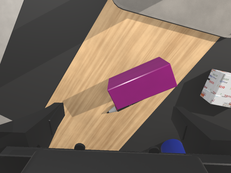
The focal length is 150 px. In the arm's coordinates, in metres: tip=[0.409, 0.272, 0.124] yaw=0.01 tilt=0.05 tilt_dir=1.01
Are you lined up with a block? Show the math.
Block: at (141, 82)
Going straight down, the gripper lands at: (117, 63)
Gap right in the picture: about 0.039 m
Gap up in the picture: about -0.016 m
Picture right, in the arm's axes = (cos(yaw), sin(yaw)) = (cos(0.01), sin(0.01)) = (1.000, 0.010)
Picture up, in the arm's axes = (-sin(yaw), cos(yaw)) = (-0.010, 1.000)
Move = gap right * picture right + gap up * picture up = 0.039 * (1.000, 0.010) + (-0.016) * (-0.010, 1.000) = (0.039, -0.016) m
Target = tip + move = (0.409, 0.272) + (0.039, -0.016) = (0.448, 0.256) m
Distance to move = sqrt(0.039^2 + (-0.016)^2) = 0.042 m
Lined up (within 0.02 m)? 0.042 >= 0.02, so no
